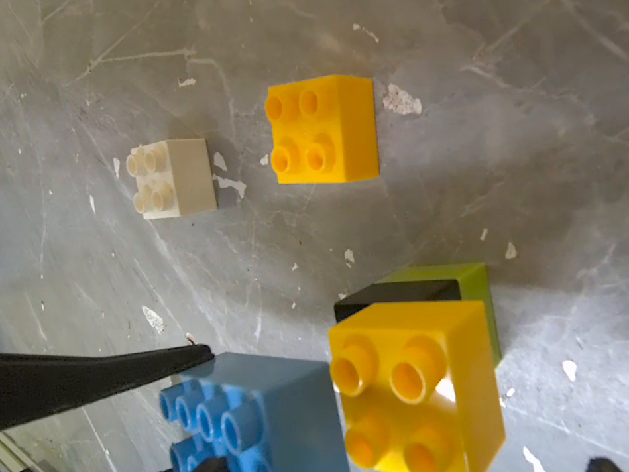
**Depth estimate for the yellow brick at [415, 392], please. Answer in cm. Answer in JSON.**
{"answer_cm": 8.8}

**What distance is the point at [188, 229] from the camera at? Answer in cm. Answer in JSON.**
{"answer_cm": 24.8}

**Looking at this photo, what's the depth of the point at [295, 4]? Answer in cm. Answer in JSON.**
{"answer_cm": 17.1}

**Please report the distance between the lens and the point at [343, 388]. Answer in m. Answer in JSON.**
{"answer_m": 0.100}

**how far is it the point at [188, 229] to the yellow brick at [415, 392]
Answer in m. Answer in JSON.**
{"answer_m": 0.183}

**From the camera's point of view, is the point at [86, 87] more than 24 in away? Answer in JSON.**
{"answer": false}

